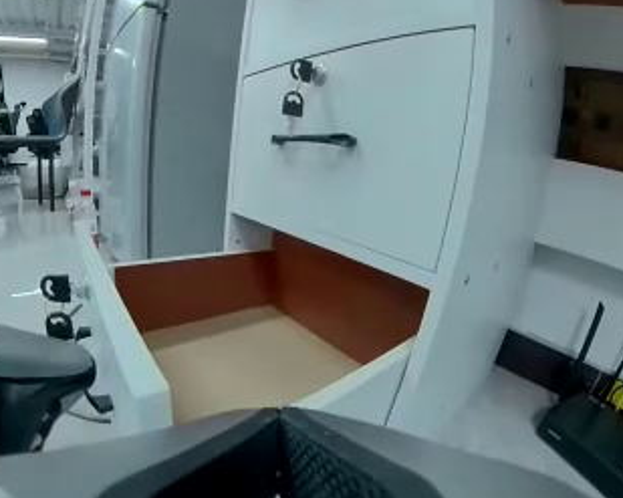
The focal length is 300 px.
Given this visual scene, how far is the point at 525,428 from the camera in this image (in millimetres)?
409

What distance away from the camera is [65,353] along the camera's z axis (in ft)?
0.54

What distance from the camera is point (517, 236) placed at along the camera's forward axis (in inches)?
13.36

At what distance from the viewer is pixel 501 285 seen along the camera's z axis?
13.58 inches

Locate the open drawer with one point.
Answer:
(238, 331)

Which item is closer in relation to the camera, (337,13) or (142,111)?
(337,13)

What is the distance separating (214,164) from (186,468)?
767mm

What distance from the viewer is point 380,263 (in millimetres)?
244

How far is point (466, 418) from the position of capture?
432 mm

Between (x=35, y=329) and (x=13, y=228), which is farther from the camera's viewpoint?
(x=13, y=228)

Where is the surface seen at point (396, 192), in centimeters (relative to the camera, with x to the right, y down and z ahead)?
(6.5, -4.3, 22.9)

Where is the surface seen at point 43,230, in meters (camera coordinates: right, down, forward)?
(-1.151, -0.087, 1.033)

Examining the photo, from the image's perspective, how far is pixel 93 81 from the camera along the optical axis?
84.3cm

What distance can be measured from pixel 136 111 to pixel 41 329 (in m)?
0.50

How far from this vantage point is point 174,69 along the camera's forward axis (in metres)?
0.60

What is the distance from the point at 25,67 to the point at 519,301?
7.25m

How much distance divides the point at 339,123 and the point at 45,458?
284 mm

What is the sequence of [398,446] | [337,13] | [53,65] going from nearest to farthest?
[398,446] → [337,13] → [53,65]
